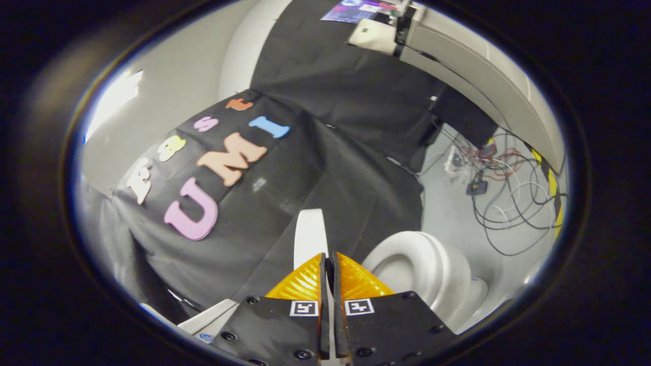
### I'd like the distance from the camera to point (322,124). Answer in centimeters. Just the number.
106.0

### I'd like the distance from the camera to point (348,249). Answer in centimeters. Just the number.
74.2

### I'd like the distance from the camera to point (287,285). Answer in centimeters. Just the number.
8.4

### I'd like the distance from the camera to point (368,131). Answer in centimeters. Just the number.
107.0

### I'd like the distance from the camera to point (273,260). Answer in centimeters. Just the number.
63.3

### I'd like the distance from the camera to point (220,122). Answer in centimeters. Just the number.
87.9

